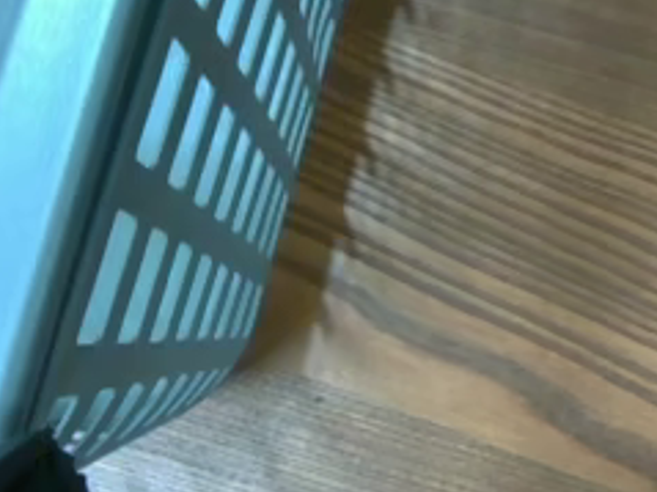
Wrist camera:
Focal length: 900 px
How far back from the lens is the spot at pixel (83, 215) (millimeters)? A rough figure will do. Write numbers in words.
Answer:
One hundred nineteen millimetres.
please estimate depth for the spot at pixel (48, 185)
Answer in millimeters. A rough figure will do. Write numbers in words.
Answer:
One hundred sixteen millimetres.
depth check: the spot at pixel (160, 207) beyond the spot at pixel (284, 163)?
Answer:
No.
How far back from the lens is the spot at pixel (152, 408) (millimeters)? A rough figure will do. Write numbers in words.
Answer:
Two hundred sixty-four millimetres.
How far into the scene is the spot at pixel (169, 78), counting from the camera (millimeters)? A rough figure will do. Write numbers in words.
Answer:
One hundred eighty-five millimetres.
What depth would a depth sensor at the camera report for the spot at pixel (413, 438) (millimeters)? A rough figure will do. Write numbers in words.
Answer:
Three hundred eighty-two millimetres.
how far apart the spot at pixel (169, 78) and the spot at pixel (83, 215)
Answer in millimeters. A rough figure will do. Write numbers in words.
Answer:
Seventy-two millimetres.
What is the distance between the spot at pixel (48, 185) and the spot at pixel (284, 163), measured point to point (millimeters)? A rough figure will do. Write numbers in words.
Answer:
Two hundred fifteen millimetres.
